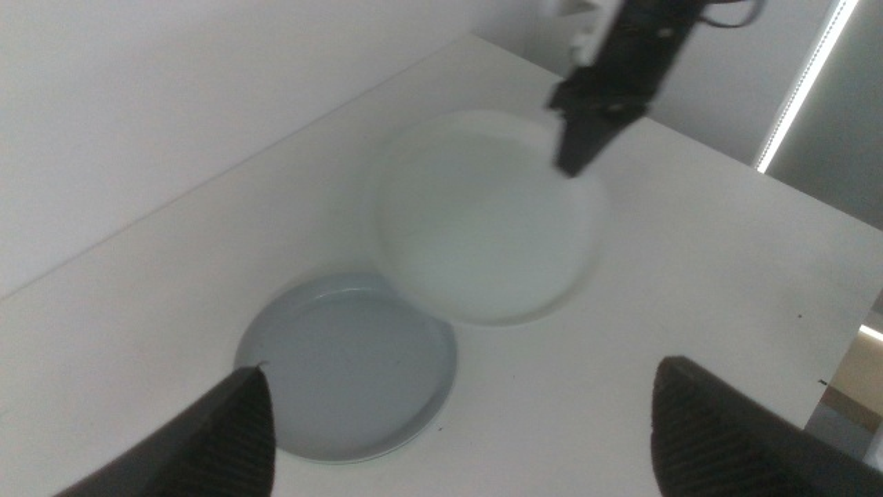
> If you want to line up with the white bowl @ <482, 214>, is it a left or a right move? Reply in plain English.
Horizontally, the white bowl @ <482, 214> is offset from the gripper to the right.
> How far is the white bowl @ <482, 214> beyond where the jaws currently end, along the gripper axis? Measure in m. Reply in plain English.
The remaining forward travel before the fingers are even with the white bowl @ <482, 214> is 0.38 m.
